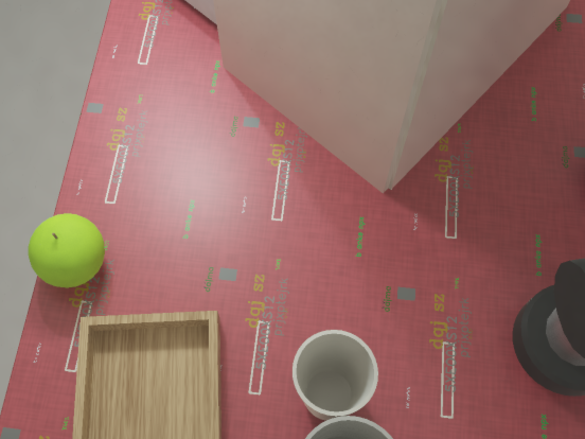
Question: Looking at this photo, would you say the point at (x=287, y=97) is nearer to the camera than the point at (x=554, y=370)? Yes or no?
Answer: no

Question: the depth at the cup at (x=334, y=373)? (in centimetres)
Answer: 64.6cm

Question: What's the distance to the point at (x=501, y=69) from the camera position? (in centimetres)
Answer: 75.7cm

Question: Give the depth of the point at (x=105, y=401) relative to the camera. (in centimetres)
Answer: 63.6cm

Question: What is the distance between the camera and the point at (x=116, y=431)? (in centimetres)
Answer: 62.6cm

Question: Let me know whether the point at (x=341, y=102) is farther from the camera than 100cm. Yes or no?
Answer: no

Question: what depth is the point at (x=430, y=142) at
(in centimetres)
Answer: 72.1cm

